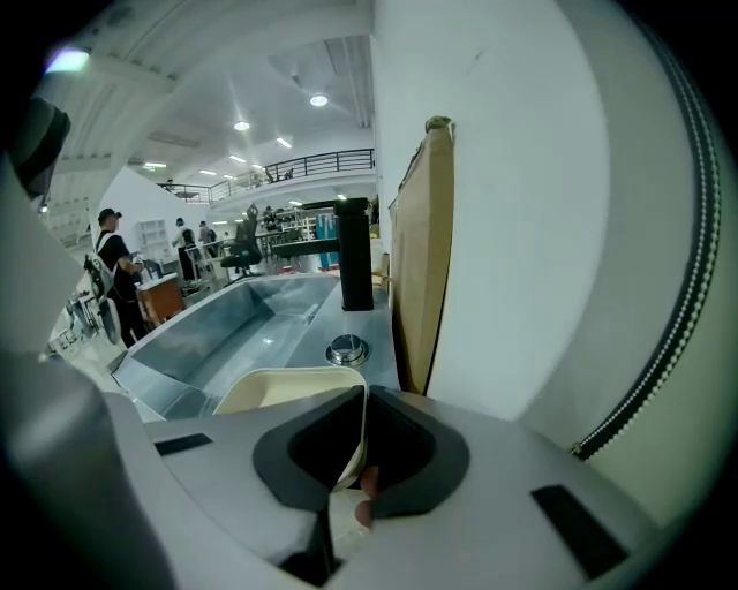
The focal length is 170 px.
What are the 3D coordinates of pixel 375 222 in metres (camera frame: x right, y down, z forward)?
(0.170, -2.065, 4.553)

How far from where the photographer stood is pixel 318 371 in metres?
0.150

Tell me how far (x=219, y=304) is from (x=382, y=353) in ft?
1.643

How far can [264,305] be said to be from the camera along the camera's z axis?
0.556 m

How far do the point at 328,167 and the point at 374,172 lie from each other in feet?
5.299

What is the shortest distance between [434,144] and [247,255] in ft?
8.955

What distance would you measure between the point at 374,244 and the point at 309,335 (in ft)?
6.894

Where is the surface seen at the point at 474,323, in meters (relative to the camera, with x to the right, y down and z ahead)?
(0.057, 0.014, 0.084)

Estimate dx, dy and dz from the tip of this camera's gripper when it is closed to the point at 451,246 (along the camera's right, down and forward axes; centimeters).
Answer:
(6.3, -8.8, 0.3)

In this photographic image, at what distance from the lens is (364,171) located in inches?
203.60

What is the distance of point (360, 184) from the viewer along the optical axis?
549.9 centimetres

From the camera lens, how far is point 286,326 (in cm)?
49.2

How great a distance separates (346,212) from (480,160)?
7.23 inches

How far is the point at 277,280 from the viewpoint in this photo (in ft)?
1.680

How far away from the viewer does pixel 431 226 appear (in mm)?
110

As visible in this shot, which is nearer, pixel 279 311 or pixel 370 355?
pixel 370 355

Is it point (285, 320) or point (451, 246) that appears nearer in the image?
point (451, 246)

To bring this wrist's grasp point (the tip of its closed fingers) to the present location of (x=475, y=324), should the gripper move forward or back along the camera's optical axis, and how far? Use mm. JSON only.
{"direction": "back", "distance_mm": 24}

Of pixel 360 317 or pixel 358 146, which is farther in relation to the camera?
pixel 358 146

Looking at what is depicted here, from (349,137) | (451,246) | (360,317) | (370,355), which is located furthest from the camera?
(349,137)

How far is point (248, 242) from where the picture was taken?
6.840ft

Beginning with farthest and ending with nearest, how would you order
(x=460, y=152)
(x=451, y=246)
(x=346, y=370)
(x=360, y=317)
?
(x=360, y=317), (x=346, y=370), (x=451, y=246), (x=460, y=152)

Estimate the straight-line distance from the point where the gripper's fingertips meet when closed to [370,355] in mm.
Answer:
87

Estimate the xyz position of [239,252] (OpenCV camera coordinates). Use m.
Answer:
(-1.850, -0.635, 2.082)

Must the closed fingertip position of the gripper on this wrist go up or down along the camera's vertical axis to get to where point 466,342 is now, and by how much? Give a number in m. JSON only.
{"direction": "up", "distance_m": 0.026}

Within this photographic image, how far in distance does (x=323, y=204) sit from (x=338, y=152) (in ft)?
22.048

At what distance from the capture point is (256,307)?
1.830 ft
